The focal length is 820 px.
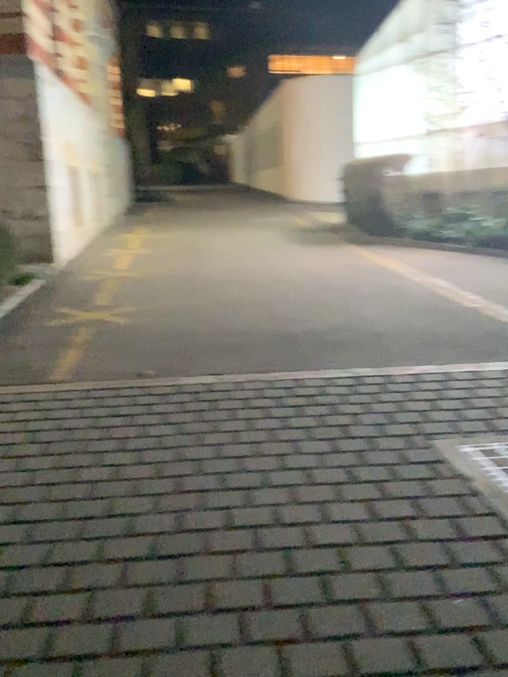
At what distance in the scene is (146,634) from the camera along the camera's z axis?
8.39ft

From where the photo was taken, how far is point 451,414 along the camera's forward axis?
15.2 ft

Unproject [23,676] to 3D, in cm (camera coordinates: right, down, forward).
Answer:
(-66, 96, 235)

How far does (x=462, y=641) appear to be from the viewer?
2.49m

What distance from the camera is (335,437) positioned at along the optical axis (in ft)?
14.2

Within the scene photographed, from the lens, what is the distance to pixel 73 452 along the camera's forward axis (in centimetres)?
416

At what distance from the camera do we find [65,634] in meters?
2.57

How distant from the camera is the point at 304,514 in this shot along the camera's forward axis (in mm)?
3412

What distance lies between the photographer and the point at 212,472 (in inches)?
153

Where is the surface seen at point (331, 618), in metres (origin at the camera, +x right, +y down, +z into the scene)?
(0.25, 0.89, 2.63)

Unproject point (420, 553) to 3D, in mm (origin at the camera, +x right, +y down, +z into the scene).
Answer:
(614, 793, 3053)

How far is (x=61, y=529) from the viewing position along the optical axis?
3.30 meters
